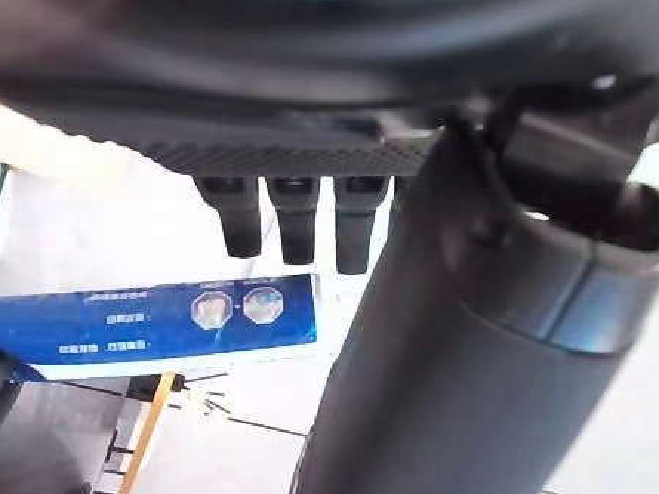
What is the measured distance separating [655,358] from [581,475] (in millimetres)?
283

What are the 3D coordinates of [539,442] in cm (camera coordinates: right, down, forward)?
(2.8, 2.6, 5.7)

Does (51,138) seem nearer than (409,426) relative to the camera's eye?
No

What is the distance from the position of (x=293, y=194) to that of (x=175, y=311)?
0.191ft

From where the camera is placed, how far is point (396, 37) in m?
0.04

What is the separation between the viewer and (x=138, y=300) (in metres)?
0.15

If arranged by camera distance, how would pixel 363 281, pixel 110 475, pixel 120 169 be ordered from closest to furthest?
pixel 363 281
pixel 120 169
pixel 110 475

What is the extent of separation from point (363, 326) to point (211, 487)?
911mm

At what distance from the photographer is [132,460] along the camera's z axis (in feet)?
2.02

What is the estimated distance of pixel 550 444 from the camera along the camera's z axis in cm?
5.8

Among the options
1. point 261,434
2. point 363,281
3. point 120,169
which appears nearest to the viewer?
point 363,281

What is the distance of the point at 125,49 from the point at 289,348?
0.373 feet

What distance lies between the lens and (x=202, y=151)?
0.237 feet

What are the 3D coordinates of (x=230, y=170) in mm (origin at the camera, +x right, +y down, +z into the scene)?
(-18, -14, 83)

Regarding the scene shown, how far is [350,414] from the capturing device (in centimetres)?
6.9

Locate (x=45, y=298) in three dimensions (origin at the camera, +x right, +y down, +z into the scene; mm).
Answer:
(-101, 19, 161)

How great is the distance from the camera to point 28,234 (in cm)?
59.1

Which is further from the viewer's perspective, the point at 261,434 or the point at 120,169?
the point at 261,434

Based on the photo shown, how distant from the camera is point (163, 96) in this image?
0.05m

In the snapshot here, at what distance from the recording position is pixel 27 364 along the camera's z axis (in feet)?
0.51

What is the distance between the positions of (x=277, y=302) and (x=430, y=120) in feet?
0.35

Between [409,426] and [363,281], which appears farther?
[363,281]

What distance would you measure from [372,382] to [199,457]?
2.782 ft
